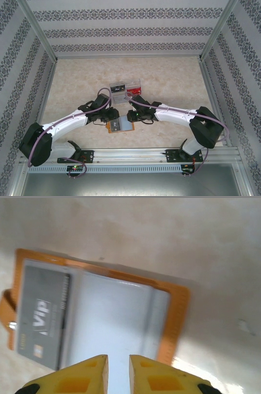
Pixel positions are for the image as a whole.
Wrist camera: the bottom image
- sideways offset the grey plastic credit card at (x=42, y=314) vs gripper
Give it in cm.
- 6.6 cm left
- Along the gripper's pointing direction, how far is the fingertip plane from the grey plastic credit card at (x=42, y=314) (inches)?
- Roughly 2.9 in
